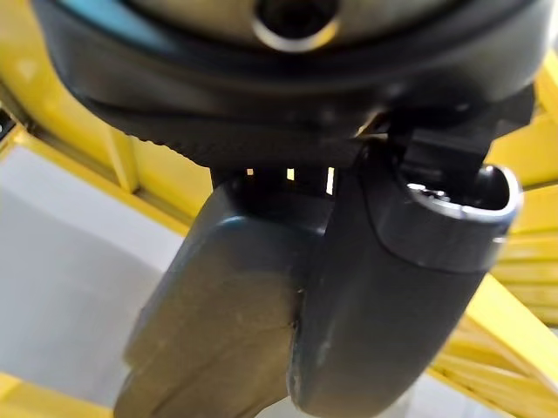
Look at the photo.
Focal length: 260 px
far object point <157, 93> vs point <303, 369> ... point <303, 369>
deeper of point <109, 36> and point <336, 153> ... point <336, 153>
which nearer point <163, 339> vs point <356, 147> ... point <356, 147>
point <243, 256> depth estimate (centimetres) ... 9.0
